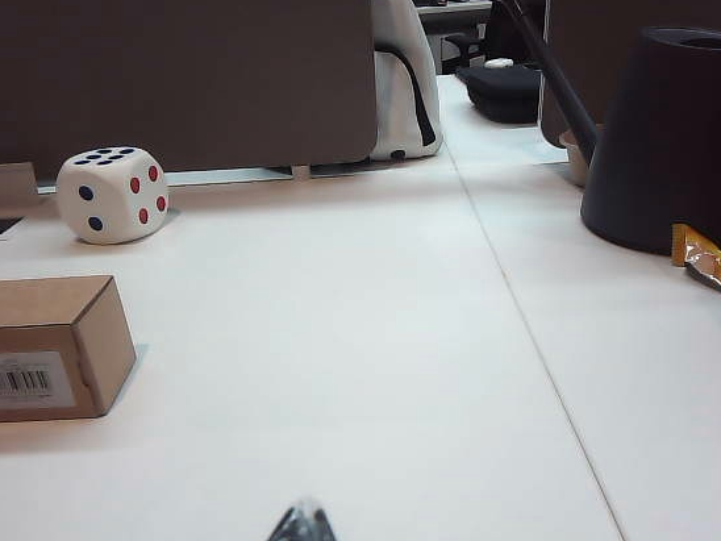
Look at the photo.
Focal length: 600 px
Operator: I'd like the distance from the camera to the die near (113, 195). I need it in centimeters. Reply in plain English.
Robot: 58.3 cm or so.
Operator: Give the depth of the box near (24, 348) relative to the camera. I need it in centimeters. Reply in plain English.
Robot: 34.6 cm.
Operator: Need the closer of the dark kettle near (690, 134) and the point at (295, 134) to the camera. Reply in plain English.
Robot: Should be the dark kettle near (690, 134).
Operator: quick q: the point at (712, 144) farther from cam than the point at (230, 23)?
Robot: No
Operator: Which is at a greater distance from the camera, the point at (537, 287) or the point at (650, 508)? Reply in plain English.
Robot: The point at (537, 287) is further away.
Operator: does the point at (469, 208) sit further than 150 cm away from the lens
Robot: No
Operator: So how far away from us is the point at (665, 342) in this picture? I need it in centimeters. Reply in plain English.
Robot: Roughly 39.8 cm from the viewpoint.
